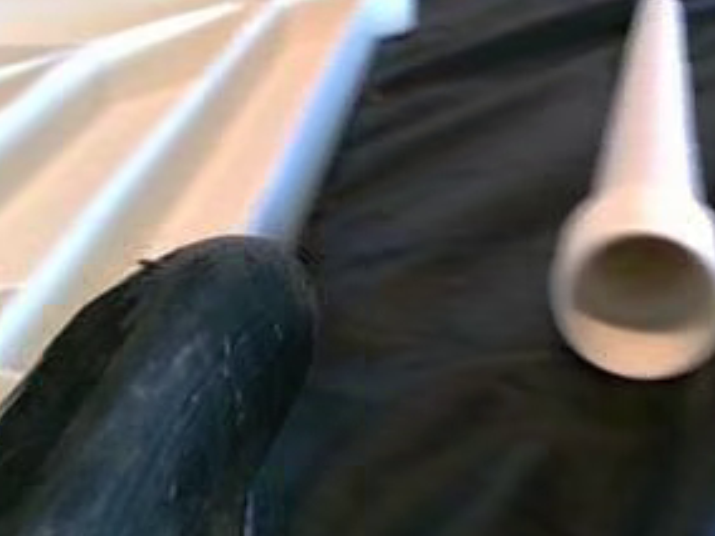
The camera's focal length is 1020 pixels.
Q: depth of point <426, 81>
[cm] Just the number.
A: 50.2
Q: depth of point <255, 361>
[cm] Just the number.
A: 8.7
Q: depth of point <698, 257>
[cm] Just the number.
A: 24.7
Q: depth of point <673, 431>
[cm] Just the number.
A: 22.3
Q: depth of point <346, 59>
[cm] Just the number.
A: 47.8
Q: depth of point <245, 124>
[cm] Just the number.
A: 39.1
